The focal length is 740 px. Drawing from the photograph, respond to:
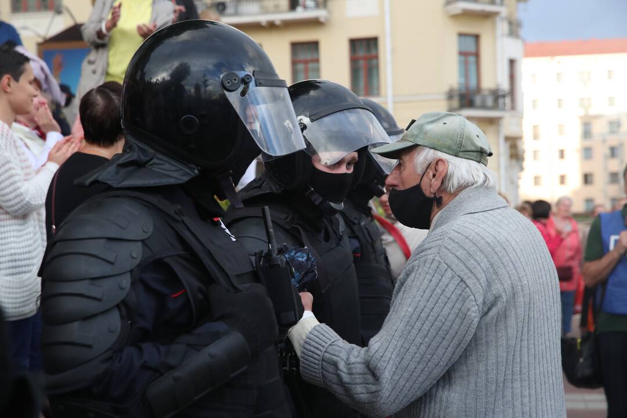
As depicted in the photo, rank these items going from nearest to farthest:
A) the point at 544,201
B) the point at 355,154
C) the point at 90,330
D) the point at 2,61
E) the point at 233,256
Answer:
the point at 90,330, the point at 233,256, the point at 355,154, the point at 2,61, the point at 544,201

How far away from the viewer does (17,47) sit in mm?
4551

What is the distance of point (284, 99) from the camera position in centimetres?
226

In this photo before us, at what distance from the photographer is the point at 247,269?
6.68 feet

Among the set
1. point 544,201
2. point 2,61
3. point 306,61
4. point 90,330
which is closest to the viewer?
point 90,330

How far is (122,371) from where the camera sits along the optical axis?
1.69 m

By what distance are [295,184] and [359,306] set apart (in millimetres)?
575

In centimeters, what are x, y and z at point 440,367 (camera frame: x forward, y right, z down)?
(215, 37, 46)

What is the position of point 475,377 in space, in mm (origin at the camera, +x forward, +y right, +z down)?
(2182, 475, 496)

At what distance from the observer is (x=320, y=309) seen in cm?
277

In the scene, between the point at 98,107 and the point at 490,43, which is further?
the point at 490,43

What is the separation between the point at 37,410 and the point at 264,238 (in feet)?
4.95

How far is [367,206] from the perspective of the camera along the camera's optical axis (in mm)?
4078

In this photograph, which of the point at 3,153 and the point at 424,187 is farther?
the point at 3,153

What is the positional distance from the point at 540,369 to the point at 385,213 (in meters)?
2.87

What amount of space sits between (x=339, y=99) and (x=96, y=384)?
1.84 metres

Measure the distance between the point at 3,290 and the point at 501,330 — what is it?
202 centimetres

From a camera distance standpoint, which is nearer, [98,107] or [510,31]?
[98,107]

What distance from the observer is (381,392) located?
2178 mm

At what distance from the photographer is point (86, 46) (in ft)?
20.4

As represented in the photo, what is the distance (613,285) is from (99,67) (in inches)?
143

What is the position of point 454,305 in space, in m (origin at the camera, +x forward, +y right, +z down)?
(2.13, 0.40, 0.28)

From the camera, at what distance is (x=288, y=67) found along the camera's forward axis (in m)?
24.4
